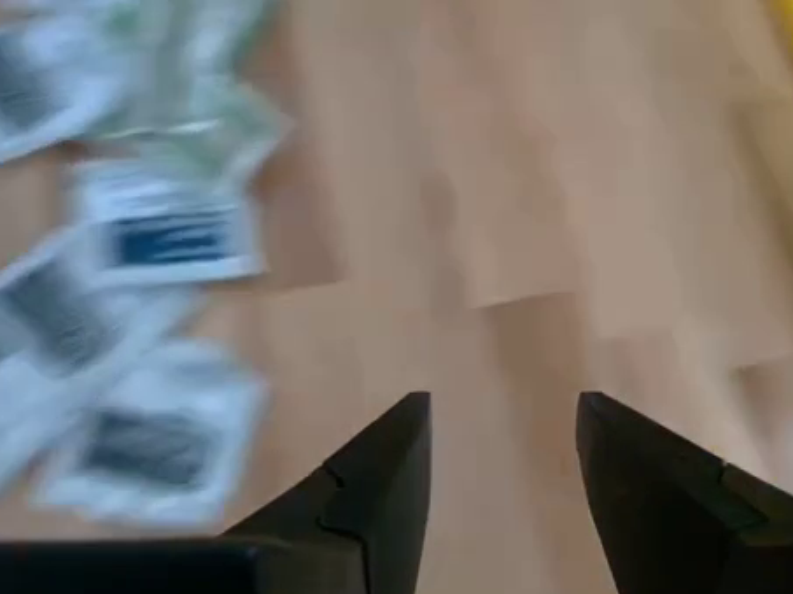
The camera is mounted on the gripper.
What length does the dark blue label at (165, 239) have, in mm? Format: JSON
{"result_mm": 34}
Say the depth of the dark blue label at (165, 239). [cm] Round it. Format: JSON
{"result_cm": 18}
